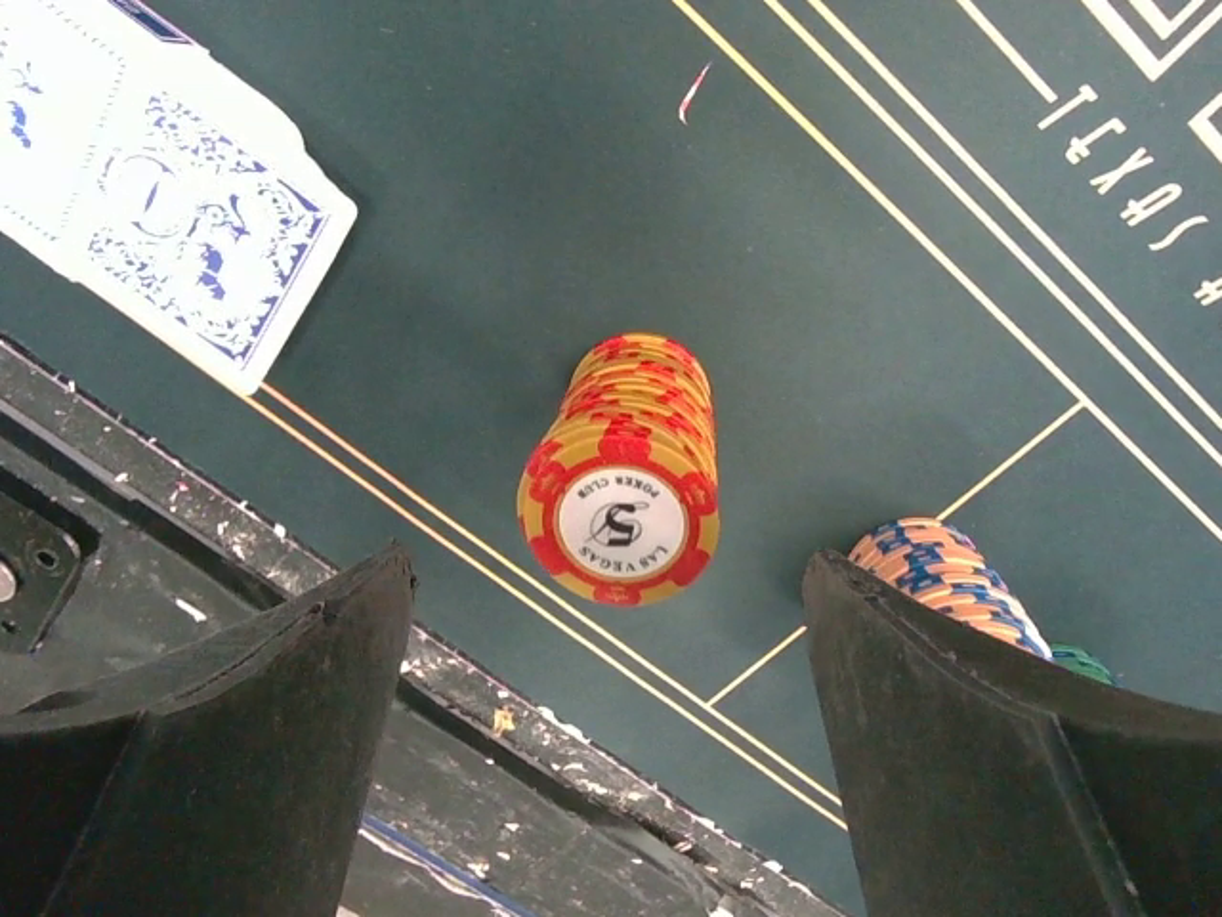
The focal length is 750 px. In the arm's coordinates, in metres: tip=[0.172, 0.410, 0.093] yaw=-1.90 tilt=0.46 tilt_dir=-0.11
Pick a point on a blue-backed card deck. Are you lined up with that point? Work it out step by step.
Blue-backed card deck: pixel (163, 186)
Going straight down, the gripper lands at: (608, 547)
Offset right in the picture ≈ -0.114 m
Offset up in the picture ≈ 0.068 m
Picture right, in the arm's axes = (cos(yaw), sin(yaw)) = (cos(-1.90), sin(-1.90)) = (-0.323, -0.946)
Picture up, in the arm's axes = (-sin(yaw), cos(yaw)) = (0.946, -0.323)
Move = offset right × picture right + offset up × picture up = -0.114 × (-0.323, -0.946) + 0.068 × (0.946, -0.323) = (0.101, 0.086) m
Goal = tip + move = (0.172, 0.410) + (0.101, 0.086) = (0.273, 0.496) m
Distance to move = √(0.101² + 0.086²) = 0.133 m
Lined up (within 0.02 m)? 0.133 ≥ 0.02, so no
